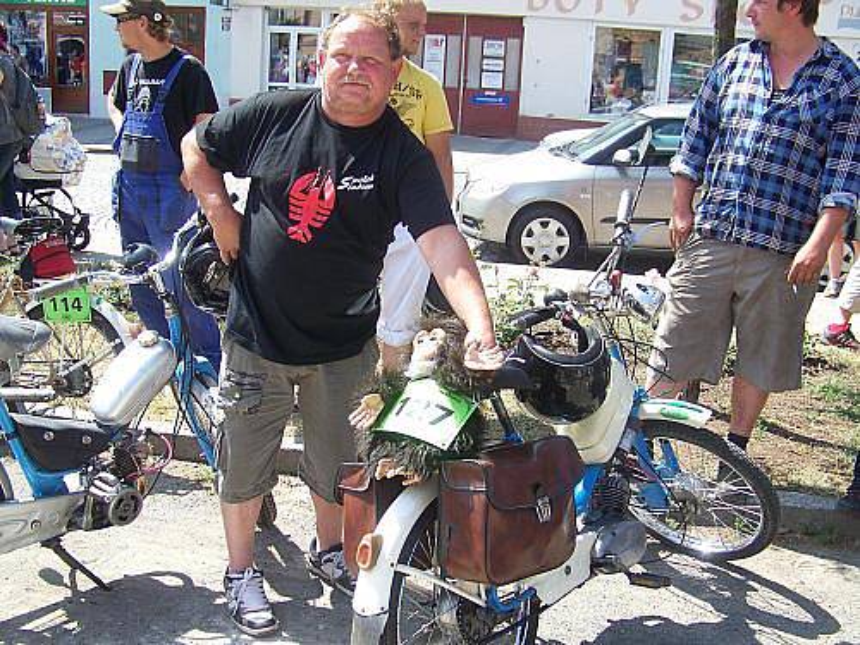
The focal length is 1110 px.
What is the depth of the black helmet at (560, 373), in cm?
344.7
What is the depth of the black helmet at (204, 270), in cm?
370.7
